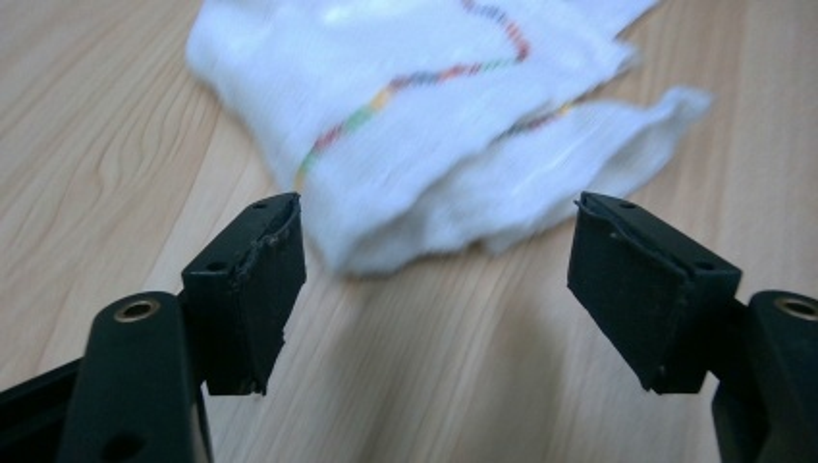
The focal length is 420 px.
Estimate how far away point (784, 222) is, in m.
0.128
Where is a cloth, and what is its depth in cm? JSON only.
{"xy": [398, 97], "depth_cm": 14.2}
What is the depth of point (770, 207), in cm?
13.0
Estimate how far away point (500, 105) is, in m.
0.140
